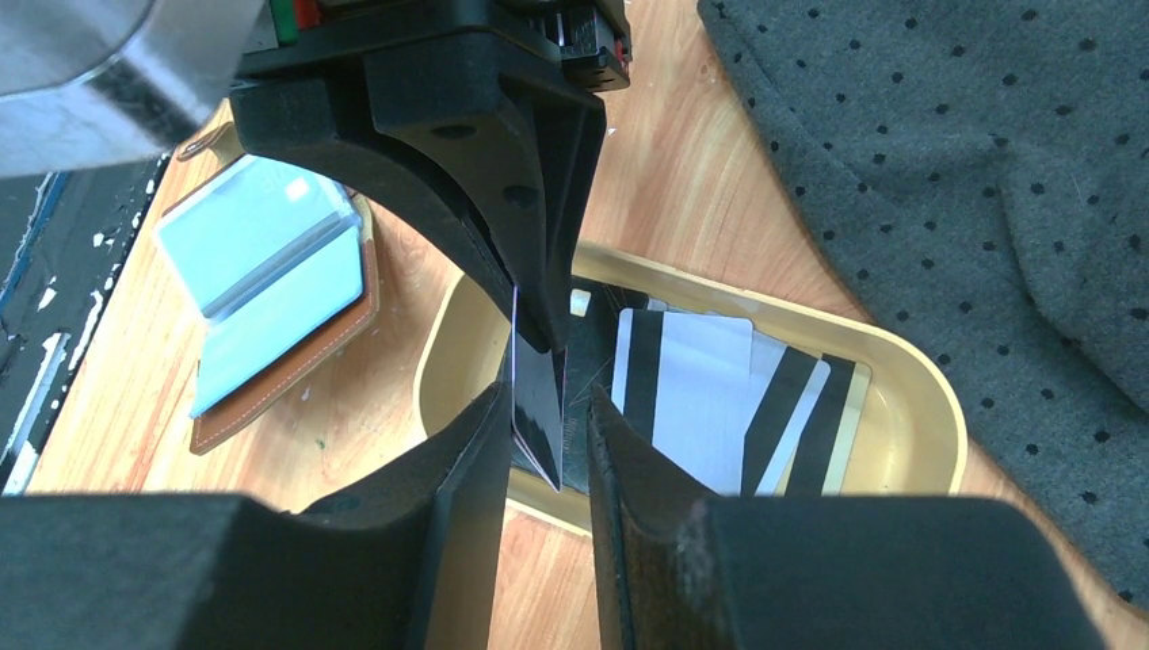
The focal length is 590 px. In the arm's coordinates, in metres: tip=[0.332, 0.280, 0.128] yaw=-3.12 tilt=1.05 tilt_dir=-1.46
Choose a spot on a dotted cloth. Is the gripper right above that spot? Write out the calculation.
Dotted cloth: at (951, 114)
Going straight down, the gripper lands at: (593, 408)
Offset right in the picture ≈ 0.147 m
Offset up in the picture ≈ 0.115 m
Picture right, in the arm's axes = (cos(yaw), sin(yaw)) = (cos(-3.12), sin(-3.12)) = (-1.000, -0.022)
Picture up, in the arm's axes = (-sin(yaw), cos(yaw)) = (0.022, -1.000)
Move = offset right × picture right + offset up × picture up = 0.147 × (-1.000, -0.022) + 0.115 × (0.022, -1.000) = (-0.144, -0.118) m
New position = tip + move = (0.332, 0.280) + (-0.144, -0.118) = (0.188, 0.162) m
Length of the move = √((-0.144)² + (-0.118)²) = 0.186 m
Lined up (within 0.02 m)? 0.186 ≥ 0.02, so no
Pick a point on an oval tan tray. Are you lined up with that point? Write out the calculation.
Oval tan tray: at (907, 457)
Going straight down, the gripper lands at: (593, 408)
Offset right in the picture ≈ 0.122 m
Offset up in the picture ≈ -0.019 m
Picture right, in the arm's axes = (cos(yaw), sin(yaw)) = (cos(-3.12), sin(-3.12)) = (-1.000, -0.022)
Picture up, in the arm's axes = (-sin(yaw), cos(yaw)) = (0.022, -1.000)
Move = offset right × picture right + offset up × picture up = 0.122 × (-1.000, -0.022) + (-0.019) × (0.022, -1.000) = (-0.122, 0.016) m
New position = tip + move = (0.332, 0.280) + (-0.122, 0.016) = (0.210, 0.296) m
Length of the move = √((-0.122)² + 0.016²) = 0.123 m
Lined up (within 0.02 m)? 0.123 ≥ 0.02, so no
